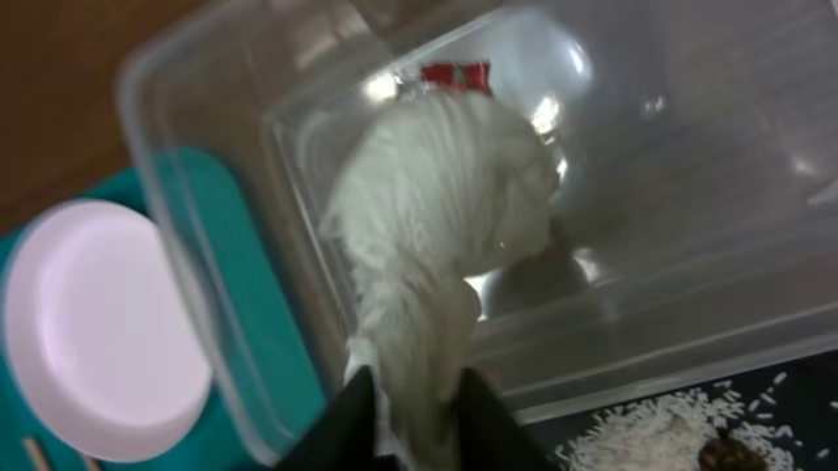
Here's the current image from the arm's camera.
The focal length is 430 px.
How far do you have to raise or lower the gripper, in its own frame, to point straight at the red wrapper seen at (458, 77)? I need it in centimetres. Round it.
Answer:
Up: 5 centimetres.
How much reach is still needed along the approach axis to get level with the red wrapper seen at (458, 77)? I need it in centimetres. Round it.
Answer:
18 centimetres.
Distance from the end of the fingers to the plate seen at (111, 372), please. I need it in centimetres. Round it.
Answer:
33 centimetres.
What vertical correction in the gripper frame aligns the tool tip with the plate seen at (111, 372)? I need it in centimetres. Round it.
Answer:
Down: 16 centimetres.
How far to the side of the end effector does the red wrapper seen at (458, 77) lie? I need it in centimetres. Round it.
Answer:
Right: 2 centimetres.
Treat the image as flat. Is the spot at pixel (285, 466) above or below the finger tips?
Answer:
Below.
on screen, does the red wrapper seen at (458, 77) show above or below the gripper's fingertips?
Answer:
Above.
